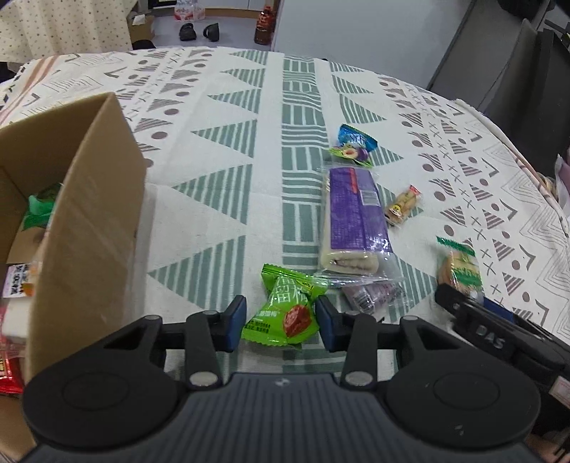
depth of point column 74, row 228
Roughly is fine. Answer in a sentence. It's 9 centimeters away.
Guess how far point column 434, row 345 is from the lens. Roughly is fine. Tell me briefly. Somewhere near 8 centimeters.
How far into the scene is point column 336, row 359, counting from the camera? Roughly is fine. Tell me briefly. Estimated at 17 centimeters.
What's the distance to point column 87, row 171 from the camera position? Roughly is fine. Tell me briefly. Looks like 10 centimeters.
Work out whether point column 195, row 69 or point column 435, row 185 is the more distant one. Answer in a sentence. The more distant is point column 195, row 69.
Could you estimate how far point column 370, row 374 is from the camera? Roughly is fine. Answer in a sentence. The camera is 6 centimeters from point column 370, row 374.
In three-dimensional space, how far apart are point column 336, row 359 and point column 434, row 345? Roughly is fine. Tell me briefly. Best guess: 10 centimeters.
